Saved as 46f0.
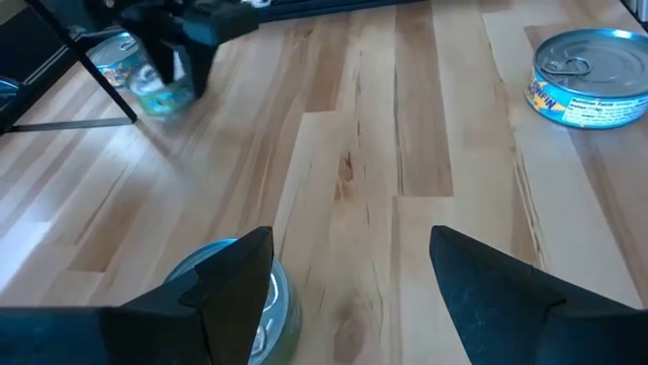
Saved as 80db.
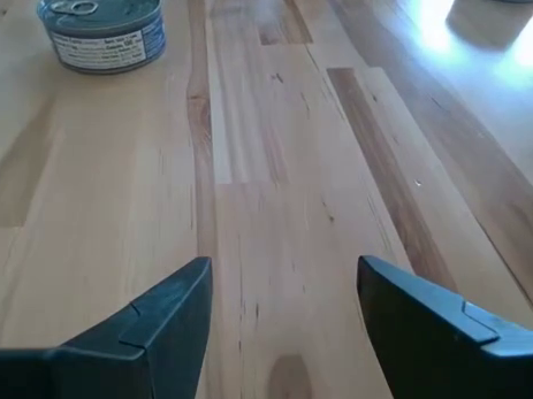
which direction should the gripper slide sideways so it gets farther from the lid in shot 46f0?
left
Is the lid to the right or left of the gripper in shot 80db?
left
